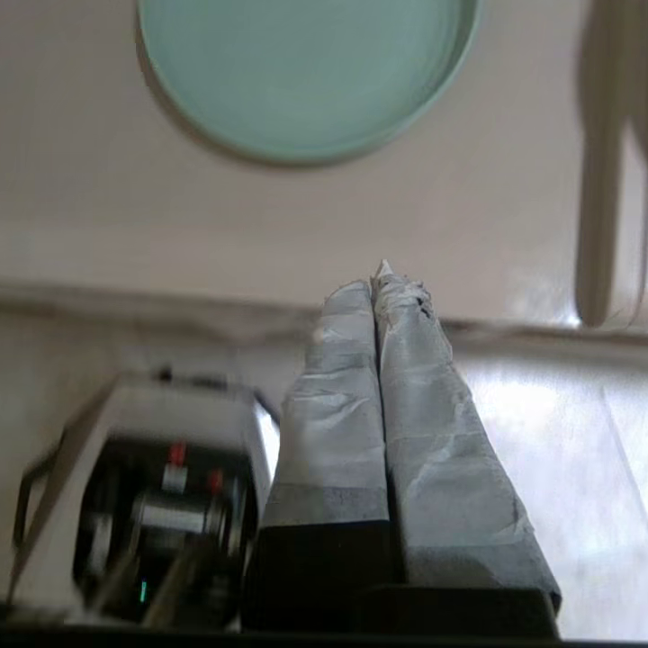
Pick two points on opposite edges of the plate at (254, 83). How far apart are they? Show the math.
True size ~ 18.5 cm
Opposite edges: (148, 83), (449, 83)
Apparent size = 449 - 148 = 301 px
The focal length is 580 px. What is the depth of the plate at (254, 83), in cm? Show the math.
Depth = focal length * true size / apparent size = 580 * 18.5 / 301 = 35.6 cm
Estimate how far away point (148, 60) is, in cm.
36.1
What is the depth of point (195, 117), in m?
0.351
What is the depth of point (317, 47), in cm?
35.3
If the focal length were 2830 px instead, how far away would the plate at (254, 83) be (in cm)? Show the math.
Depth = focal length * true size / apparent size = 2830 * 18.5 / 301 = 173.9 cm
